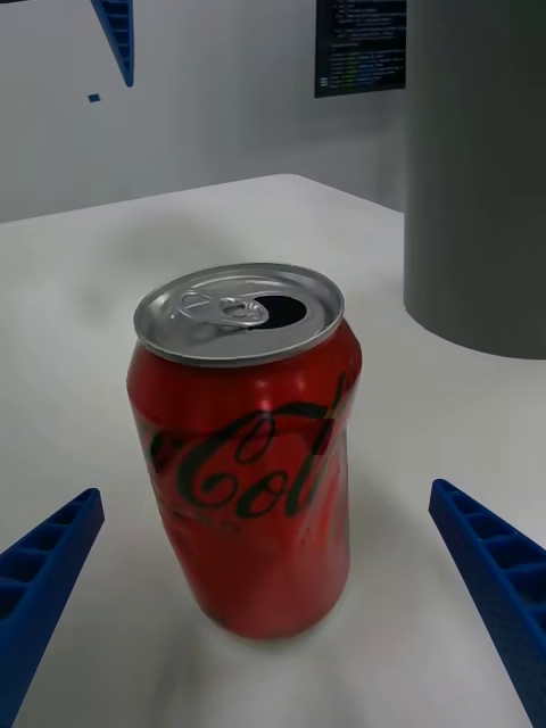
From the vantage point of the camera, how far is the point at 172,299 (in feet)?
0.429

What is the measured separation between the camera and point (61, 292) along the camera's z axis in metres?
0.435

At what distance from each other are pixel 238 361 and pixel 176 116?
55.67 inches

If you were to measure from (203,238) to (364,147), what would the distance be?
126.4cm

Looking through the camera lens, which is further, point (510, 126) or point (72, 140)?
point (72, 140)

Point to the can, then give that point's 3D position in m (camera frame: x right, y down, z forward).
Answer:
[243, 444], at (-0.006, 0.018, 0.105)

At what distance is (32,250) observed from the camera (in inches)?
21.14

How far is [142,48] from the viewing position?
1.181m

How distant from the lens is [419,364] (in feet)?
1.026

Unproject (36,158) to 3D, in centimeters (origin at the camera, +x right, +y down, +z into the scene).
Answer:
(-62.4, -56.4, 119.3)

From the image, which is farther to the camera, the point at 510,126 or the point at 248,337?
the point at 510,126

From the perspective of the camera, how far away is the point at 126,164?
4.238 feet

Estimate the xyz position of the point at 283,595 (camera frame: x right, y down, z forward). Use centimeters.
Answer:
(0.5, 7.5, 14.7)

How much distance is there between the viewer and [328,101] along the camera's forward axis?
1.446 m

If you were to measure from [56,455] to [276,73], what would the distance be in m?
1.449

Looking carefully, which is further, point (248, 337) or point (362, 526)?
point (362, 526)

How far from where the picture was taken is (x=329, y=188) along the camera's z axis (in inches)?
28.62

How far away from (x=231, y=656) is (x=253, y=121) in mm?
1500
